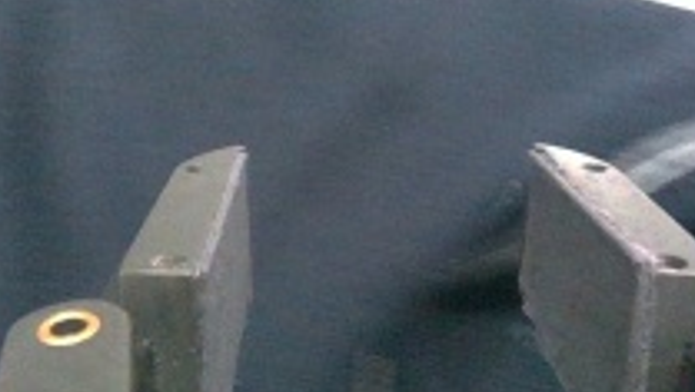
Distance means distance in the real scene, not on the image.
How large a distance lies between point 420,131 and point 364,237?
0.119ft

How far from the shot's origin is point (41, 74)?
0.722 feet

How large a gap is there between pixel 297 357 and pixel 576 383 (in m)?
0.092

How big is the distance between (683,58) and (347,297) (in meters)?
0.117

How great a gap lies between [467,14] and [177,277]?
167 mm

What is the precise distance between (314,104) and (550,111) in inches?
2.60

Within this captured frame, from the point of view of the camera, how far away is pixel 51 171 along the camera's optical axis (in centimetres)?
20.5

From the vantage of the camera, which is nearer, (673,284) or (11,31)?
(673,284)

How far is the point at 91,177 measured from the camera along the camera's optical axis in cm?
20.3

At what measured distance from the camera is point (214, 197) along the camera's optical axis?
0.093 metres

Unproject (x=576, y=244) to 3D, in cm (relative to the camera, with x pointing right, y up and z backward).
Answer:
(2.8, -0.6, -8.9)

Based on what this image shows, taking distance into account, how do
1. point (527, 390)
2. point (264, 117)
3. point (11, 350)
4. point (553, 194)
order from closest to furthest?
point (11, 350), point (553, 194), point (527, 390), point (264, 117)

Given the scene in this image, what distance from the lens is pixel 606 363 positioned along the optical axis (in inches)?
3.21

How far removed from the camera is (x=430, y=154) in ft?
0.648

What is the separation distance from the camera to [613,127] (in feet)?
0.638

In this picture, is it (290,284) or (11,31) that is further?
(11,31)

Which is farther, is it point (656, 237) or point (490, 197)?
point (490, 197)

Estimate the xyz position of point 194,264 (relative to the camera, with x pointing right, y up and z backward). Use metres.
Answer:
(-0.016, -0.007, -0.076)

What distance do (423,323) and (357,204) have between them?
3.6cm

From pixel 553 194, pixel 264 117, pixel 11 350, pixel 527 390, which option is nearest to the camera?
pixel 11 350

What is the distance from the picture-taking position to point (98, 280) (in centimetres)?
18.8

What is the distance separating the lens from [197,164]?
0.358ft

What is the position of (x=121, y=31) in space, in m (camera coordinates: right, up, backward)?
(-0.073, 0.053, -0.229)
